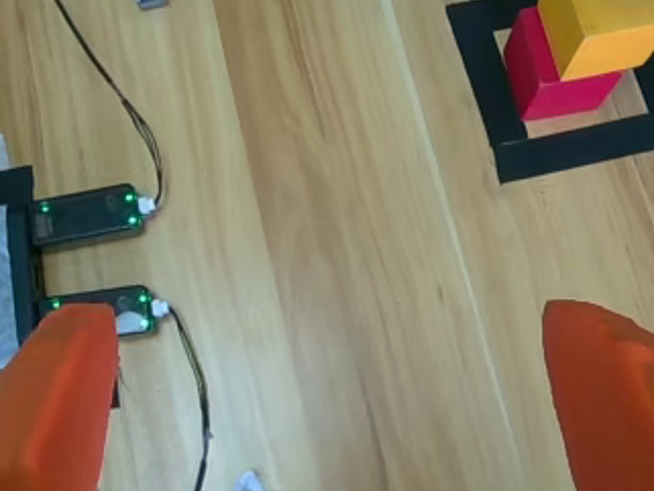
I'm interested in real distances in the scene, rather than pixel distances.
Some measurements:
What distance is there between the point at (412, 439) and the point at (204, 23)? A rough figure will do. about 9 inches
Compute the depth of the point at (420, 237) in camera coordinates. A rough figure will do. about 16 inches
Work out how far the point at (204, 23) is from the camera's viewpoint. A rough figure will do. about 17 inches
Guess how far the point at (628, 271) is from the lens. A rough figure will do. about 15 inches
